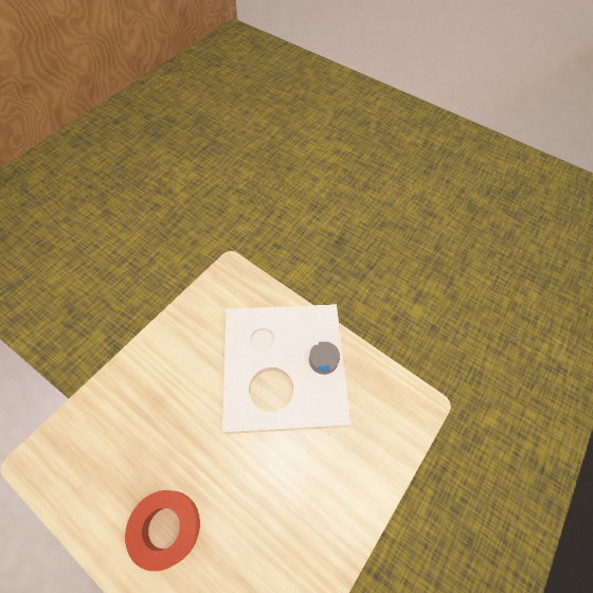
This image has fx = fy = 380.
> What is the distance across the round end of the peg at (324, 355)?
approx. 3.2 centimetres
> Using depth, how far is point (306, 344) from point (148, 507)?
approx. 21.2 centimetres
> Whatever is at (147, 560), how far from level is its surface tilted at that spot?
approx. 0°
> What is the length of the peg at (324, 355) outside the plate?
approx. 1.5 centimetres
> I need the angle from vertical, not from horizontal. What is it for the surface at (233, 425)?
approx. 89°
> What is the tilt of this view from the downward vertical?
approx. 29°
